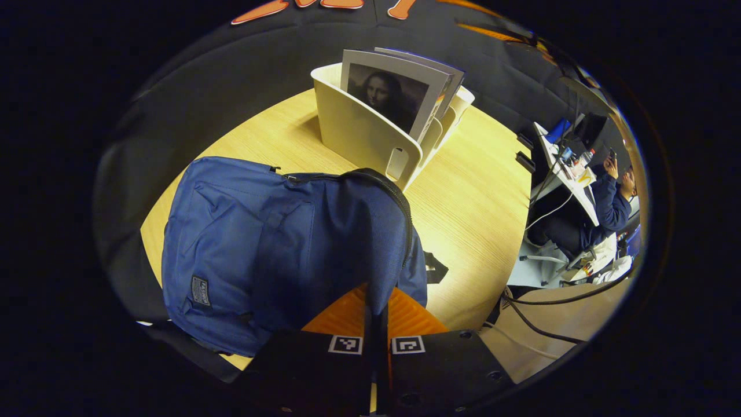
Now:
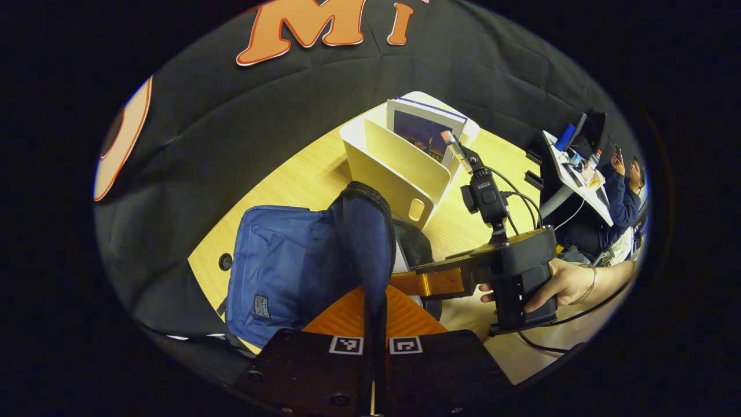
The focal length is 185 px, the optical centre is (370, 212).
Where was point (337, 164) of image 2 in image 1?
[307, 119]
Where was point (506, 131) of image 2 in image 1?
[494, 116]
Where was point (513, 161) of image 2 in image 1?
[504, 140]
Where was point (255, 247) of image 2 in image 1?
[195, 211]
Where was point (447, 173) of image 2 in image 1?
[438, 127]
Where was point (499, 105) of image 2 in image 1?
[492, 90]
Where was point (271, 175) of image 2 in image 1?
[232, 132]
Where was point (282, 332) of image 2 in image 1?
on the gripper
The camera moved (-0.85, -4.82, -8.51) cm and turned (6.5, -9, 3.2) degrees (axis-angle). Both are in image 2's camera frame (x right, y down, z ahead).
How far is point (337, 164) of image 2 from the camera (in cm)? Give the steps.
Same point in image 1: (307, 119)
Lens distortion: too large to triangulate
Estimated depth: about 52.2 cm
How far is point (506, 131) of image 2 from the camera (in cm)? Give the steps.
Same point in image 1: (494, 116)
Lens distortion: too large to triangulate
Estimated depth: about 86.3 cm
